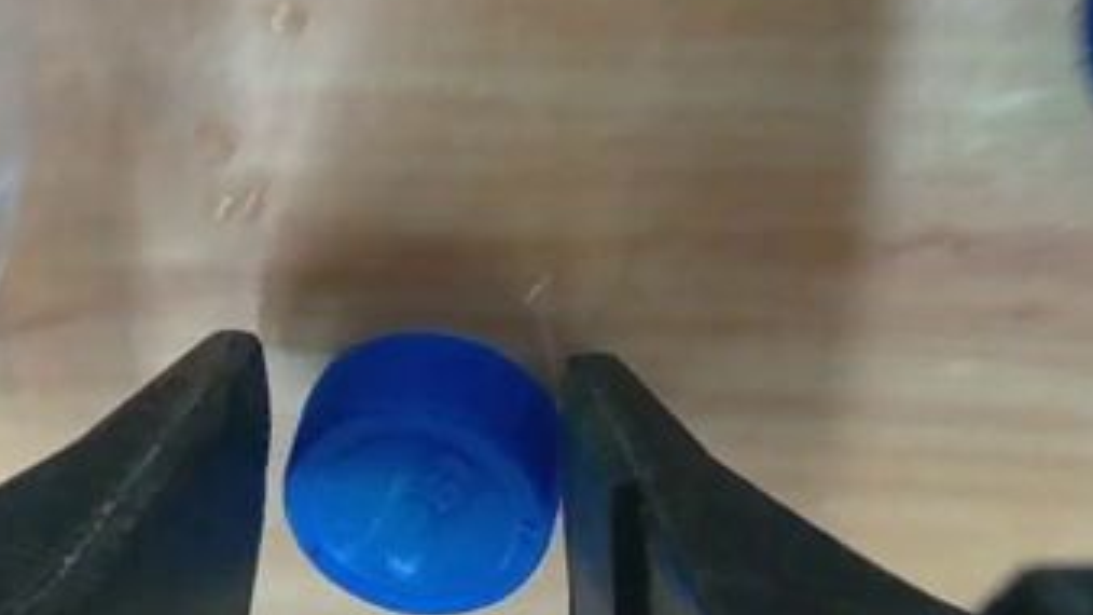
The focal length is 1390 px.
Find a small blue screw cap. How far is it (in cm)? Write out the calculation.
Position in the image: (425, 470)
Endpoints: (397, 614), (452, 338)
Size in pixels = √((452 − 397)² + (614 − 338)²) = 281 px
Physical size ≈ 3.0 cm
Distance = focal length × physical size / size in pixels = 1390 × 3.0 / 281 = 14.8 cm
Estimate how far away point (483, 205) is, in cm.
14.3
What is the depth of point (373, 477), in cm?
14.2
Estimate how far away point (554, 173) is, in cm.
14.0
